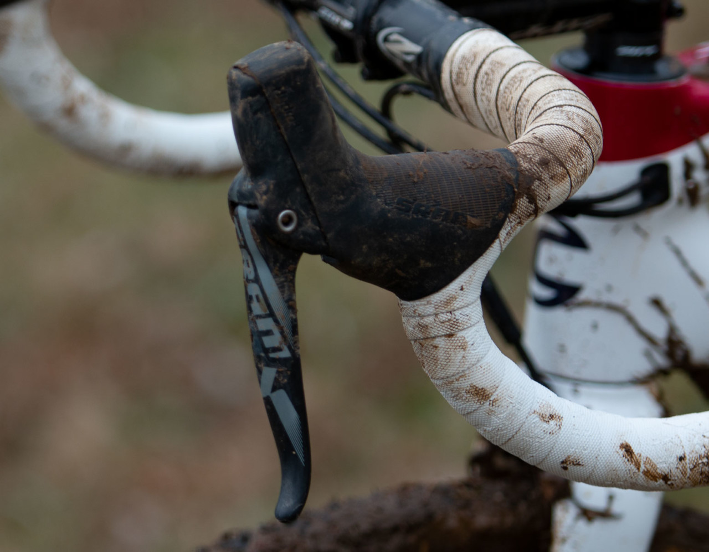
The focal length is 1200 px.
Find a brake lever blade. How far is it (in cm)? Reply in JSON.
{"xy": [276, 356], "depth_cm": 45.2}
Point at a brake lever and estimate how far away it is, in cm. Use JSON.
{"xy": [338, 222], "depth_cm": 43.7}
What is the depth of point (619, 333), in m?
0.662
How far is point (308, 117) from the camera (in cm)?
42.9
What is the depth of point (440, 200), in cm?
44.2
